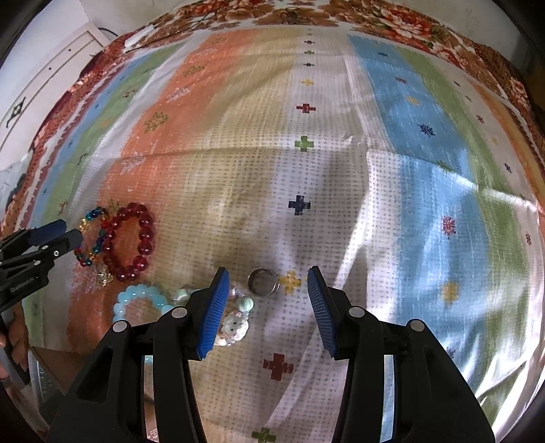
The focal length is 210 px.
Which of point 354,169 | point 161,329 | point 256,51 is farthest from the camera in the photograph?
point 256,51

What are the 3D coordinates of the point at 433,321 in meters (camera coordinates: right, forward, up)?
(0.128, 0.114, -0.077)

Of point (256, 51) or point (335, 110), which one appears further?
point (256, 51)

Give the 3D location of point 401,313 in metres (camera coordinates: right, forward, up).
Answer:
(0.095, 0.122, -0.066)

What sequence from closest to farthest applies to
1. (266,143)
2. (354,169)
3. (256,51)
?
(354,169)
(266,143)
(256,51)

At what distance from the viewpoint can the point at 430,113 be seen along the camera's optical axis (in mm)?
188

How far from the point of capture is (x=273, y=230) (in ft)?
0.500

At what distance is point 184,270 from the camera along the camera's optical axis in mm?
149

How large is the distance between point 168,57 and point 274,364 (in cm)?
56.6

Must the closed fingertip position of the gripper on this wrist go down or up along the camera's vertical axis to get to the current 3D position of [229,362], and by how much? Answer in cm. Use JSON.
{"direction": "down", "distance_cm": 6.0}

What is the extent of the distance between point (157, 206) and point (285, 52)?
31.2 cm

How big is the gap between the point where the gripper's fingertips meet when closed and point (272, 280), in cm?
1.0

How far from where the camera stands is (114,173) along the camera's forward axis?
0.656ft

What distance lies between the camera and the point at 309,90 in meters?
0.211

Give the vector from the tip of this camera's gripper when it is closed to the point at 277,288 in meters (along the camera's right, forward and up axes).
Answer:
(0.003, 0.008, -0.007)

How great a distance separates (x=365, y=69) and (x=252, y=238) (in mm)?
299

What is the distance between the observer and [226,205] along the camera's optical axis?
165 mm

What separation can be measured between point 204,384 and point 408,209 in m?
0.206

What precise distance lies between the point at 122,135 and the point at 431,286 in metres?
0.402

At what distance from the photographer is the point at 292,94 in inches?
8.25

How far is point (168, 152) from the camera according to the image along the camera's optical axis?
0.197 meters

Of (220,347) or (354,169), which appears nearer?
(220,347)

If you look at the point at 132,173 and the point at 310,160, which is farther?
the point at 132,173

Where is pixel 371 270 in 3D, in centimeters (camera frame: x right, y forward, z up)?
(7.0, 13.4, -3.3)

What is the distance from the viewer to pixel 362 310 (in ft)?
0.250

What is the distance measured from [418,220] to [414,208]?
11 millimetres

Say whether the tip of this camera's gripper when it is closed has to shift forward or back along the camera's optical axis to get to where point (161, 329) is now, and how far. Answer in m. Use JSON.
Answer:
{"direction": "back", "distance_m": 0.065}
